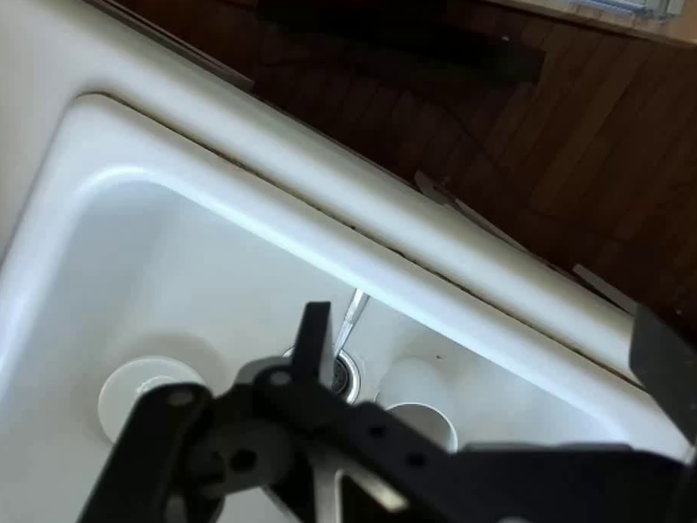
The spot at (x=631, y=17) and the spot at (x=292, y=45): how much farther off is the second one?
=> Roughly 784 millimeters.
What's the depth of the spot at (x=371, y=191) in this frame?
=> Roughly 470 millimeters.
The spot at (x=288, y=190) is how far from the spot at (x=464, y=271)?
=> Roughly 166 millimeters.
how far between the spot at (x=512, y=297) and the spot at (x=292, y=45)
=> Roughly 1043 millimeters.
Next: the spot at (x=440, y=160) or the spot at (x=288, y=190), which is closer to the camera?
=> The spot at (x=288, y=190).
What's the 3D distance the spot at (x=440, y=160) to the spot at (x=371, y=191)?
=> Roughly 953 millimeters.
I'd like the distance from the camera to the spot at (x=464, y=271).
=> Roughly 481 millimeters.
